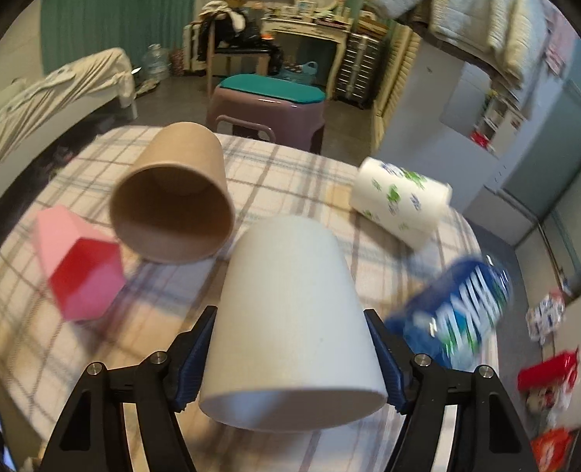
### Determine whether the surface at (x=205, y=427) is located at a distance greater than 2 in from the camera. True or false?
true

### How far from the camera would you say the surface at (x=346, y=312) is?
around 3.3 in

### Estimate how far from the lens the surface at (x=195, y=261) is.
around 6.7 in

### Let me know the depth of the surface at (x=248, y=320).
around 3.1 in

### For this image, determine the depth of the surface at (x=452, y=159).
around 35.9 in

